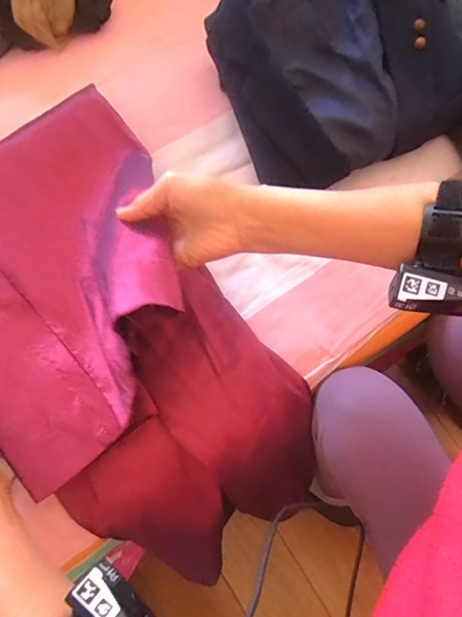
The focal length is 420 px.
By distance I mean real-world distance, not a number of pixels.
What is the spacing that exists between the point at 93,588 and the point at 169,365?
22.5 cm

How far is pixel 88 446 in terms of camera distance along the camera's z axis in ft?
1.440

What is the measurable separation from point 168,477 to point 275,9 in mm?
539

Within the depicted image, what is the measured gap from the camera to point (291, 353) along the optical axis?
1.605 feet

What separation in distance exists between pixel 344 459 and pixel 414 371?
51.3cm

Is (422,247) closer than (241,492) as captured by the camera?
Yes

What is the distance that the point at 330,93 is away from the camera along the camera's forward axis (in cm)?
50.5

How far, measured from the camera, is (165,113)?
0.579 metres

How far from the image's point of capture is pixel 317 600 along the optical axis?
31.67 inches

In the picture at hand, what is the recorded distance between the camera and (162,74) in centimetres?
58.6

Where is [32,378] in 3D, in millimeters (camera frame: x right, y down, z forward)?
(-207, 77, 458)

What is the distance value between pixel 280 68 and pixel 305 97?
4.1 centimetres

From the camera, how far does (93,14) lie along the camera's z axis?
23.45 inches

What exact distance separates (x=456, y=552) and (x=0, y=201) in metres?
0.538

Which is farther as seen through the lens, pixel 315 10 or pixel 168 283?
pixel 315 10

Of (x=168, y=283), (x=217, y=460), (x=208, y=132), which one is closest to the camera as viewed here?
(x=168, y=283)

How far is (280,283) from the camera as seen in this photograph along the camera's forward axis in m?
0.515

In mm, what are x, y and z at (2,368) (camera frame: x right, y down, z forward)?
(-236, 65, 457)

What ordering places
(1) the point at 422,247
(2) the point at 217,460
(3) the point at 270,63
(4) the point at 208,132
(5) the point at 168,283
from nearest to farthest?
1. (1) the point at 422,247
2. (5) the point at 168,283
3. (2) the point at 217,460
4. (3) the point at 270,63
5. (4) the point at 208,132

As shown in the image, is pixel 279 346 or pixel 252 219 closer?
pixel 252 219

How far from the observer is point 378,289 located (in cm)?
48.9

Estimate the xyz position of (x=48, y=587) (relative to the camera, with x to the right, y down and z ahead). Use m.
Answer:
(-0.140, 0.217, 0.320)

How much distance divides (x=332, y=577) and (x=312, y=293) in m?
0.663
